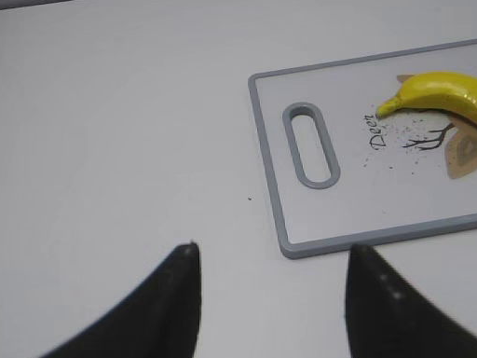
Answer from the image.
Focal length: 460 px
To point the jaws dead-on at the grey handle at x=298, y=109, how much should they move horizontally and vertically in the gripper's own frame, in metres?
right by 0.031 m; down by 0.048 m
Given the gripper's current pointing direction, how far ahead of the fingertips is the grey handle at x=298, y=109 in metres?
0.364 m
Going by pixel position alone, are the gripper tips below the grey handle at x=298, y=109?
yes
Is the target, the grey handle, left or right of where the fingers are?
right
